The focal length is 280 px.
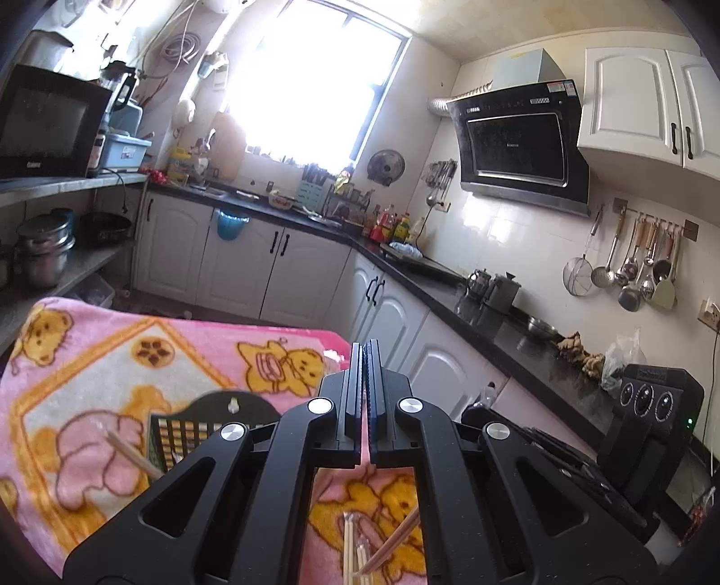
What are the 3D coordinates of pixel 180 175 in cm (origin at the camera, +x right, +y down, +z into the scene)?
(-111.0, -69.5, 135.9)

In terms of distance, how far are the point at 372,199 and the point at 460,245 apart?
31.85 inches

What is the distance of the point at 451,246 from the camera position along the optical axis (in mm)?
1680

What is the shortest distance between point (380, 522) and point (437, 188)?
2.023 meters

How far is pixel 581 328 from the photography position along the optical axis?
846mm

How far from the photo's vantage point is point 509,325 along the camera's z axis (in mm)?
920

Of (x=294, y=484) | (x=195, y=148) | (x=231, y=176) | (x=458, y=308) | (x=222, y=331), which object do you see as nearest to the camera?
(x=294, y=484)

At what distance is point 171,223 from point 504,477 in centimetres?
160.8

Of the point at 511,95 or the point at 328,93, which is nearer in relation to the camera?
the point at 511,95

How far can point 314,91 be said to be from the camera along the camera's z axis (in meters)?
1.764

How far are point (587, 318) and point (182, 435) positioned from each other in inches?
49.52

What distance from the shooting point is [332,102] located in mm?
1845

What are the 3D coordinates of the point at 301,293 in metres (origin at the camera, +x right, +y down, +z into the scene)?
(-0.342, 0.037, 1.621)

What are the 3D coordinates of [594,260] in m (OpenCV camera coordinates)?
(0.962, -0.111, 0.830)

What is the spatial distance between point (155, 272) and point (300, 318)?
36.91 inches

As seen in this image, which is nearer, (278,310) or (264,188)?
(278,310)

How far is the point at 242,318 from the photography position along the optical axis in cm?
156.2

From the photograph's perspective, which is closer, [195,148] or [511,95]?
[511,95]

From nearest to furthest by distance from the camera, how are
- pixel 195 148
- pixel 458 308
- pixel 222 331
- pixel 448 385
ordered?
1. pixel 222 331
2. pixel 448 385
3. pixel 458 308
4. pixel 195 148

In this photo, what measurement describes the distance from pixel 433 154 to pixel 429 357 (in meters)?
1.828

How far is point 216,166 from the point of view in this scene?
159.6cm

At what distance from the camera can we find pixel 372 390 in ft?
0.287

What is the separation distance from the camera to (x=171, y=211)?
1189 millimetres
